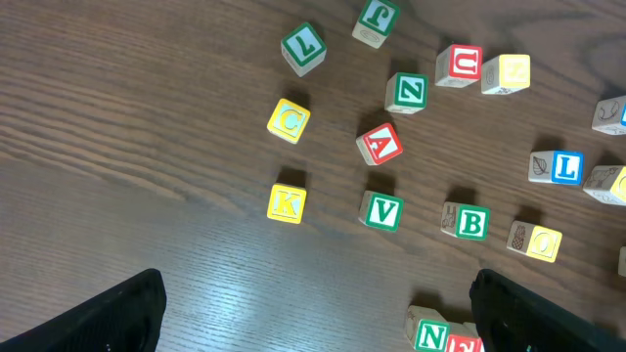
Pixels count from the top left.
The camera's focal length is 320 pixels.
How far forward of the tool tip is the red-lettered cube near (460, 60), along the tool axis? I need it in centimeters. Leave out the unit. 23.3
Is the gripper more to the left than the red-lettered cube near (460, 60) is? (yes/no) yes
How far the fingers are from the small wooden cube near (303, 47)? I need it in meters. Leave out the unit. 0.232
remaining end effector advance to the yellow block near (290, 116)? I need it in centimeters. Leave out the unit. 20.0
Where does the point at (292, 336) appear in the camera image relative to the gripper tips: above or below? below
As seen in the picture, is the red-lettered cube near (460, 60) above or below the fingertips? above
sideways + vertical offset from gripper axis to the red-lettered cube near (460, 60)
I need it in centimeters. right: 13.1 / up: 4.1
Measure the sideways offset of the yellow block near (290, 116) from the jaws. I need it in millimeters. left: 22
